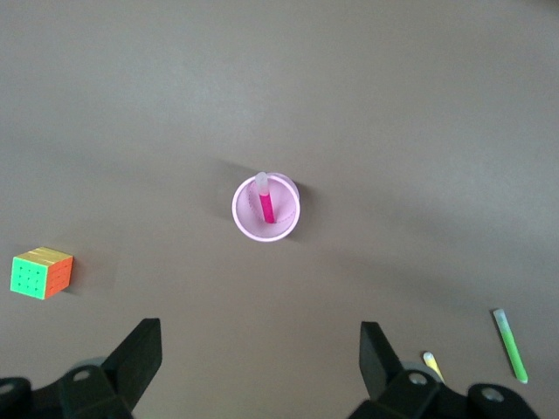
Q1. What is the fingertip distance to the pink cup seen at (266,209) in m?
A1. around 0.332 m

